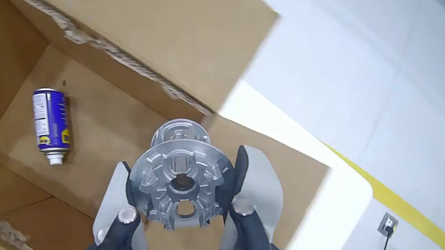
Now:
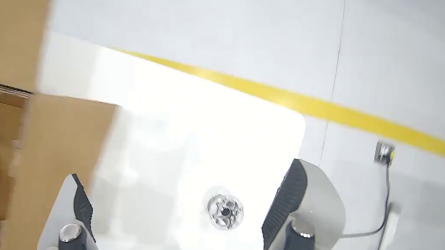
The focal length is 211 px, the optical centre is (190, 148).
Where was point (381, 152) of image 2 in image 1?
[386, 223]
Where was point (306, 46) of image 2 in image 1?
[350, 105]
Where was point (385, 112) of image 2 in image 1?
[399, 186]
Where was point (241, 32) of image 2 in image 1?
[296, 72]
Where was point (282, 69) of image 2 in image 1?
[323, 119]
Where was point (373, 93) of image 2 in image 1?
[394, 166]
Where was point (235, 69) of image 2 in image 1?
[281, 105]
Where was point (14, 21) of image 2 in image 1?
[226, 41]
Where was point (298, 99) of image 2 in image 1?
hidden
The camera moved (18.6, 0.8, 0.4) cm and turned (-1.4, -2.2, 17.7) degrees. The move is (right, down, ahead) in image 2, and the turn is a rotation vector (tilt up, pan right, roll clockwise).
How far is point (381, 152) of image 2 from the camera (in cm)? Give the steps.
In image 1: (386, 223)
Lens distortion: too large to triangulate
Estimated depth ≈ 107.1 cm
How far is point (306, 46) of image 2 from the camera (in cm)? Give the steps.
In image 1: (350, 105)
Lens distortion: too large to triangulate
Estimated depth ≈ 105.9 cm
